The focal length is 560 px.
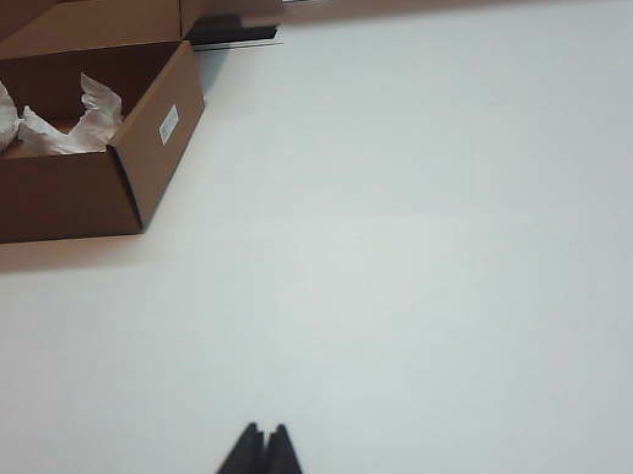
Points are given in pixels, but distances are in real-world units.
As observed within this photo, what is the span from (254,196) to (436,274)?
0.456 ft

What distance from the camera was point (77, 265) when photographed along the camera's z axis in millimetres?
334

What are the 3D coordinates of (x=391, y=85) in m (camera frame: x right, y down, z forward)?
(0.065, -0.131, 0.477)

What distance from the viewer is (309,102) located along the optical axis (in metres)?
0.47

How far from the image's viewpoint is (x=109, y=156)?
12.35 inches

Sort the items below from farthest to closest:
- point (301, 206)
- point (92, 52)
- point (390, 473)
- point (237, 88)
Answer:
point (237, 88)
point (92, 52)
point (301, 206)
point (390, 473)

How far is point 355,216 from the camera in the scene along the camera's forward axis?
338mm

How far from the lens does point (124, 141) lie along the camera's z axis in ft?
1.06

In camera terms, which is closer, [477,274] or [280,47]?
[477,274]

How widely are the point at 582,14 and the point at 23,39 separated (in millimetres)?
533

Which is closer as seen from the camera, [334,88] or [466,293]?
[466,293]

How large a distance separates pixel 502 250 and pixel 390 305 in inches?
2.80

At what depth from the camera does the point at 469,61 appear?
1.616ft

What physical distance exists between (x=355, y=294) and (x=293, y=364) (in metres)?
0.05

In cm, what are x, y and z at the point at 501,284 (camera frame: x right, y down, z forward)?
(9.2, 2.4, 27.8)

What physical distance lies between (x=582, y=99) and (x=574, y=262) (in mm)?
184

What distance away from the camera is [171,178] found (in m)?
0.40

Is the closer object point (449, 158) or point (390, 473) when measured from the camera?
point (390, 473)

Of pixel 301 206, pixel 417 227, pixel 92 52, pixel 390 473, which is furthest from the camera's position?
pixel 92 52

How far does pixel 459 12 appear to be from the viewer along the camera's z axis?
0.60 metres

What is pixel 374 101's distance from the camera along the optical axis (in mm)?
458

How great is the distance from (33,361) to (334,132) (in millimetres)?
255

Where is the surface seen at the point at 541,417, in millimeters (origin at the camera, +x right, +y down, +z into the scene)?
(88, 71, 220)
